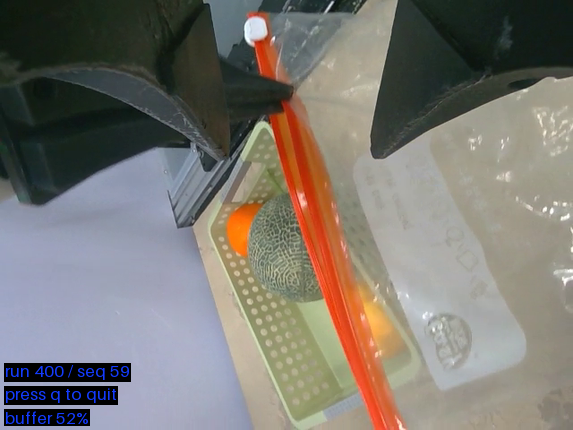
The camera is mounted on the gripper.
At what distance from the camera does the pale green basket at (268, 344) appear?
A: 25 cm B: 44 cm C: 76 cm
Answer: B
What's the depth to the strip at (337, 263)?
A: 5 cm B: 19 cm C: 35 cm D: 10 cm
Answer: B
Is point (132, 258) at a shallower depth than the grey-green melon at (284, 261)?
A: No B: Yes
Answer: A
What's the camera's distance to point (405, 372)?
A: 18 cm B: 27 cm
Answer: B
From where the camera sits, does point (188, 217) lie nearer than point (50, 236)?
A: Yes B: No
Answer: B
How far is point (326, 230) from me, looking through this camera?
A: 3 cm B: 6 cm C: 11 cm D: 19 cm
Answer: D
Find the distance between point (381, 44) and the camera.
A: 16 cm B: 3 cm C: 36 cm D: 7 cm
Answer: C
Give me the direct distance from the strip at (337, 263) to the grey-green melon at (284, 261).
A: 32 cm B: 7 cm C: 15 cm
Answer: C
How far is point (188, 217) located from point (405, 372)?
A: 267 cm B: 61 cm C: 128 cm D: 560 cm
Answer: B
